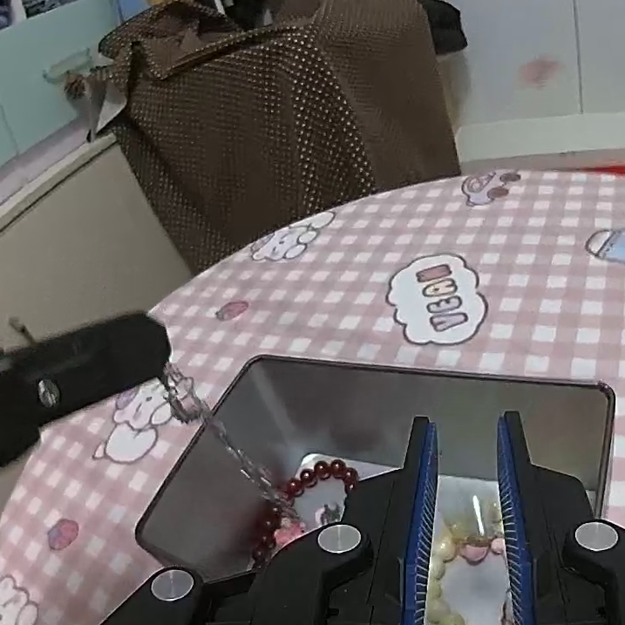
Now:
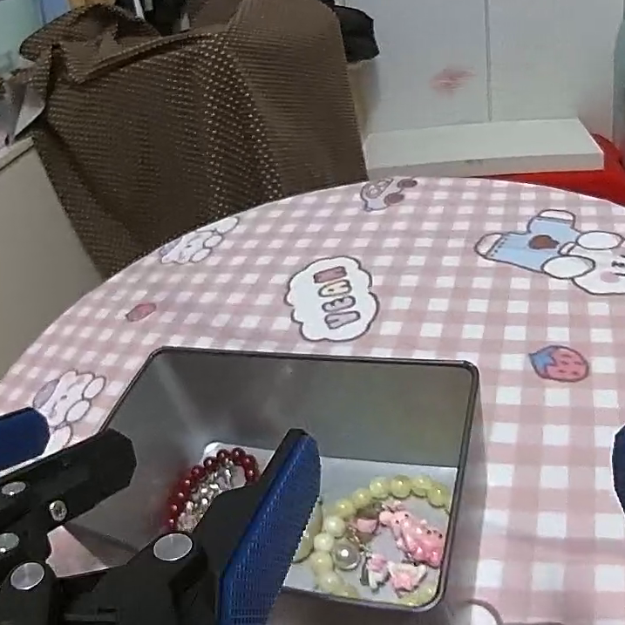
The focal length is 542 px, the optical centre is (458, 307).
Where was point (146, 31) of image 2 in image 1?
[228, 27]
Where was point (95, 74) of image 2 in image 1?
[178, 69]
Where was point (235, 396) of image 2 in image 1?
[336, 406]
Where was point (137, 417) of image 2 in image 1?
[233, 424]
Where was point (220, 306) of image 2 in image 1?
[317, 305]
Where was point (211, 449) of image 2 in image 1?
[309, 460]
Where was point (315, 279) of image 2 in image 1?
[419, 277]
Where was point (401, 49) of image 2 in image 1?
[488, 40]
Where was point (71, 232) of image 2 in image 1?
[157, 226]
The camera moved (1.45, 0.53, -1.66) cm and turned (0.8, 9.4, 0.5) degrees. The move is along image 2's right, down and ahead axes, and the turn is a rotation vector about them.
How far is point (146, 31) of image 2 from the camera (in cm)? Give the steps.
Same point in image 1: (228, 27)
Lens distortion: too large to triangulate
Estimated depth ≈ 100.0 cm
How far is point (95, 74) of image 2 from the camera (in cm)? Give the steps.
Same point in image 1: (178, 69)
Lens distortion: too large to triangulate
Estimated depth ≈ 72.7 cm
